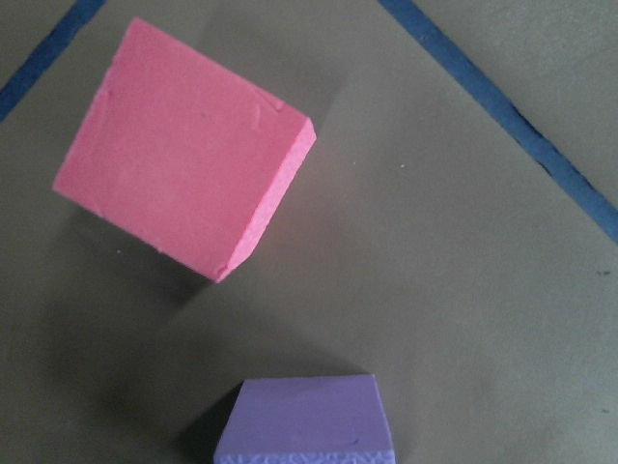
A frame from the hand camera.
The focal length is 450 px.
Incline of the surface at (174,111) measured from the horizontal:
0°
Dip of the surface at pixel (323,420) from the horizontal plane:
86°
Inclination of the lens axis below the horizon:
83°
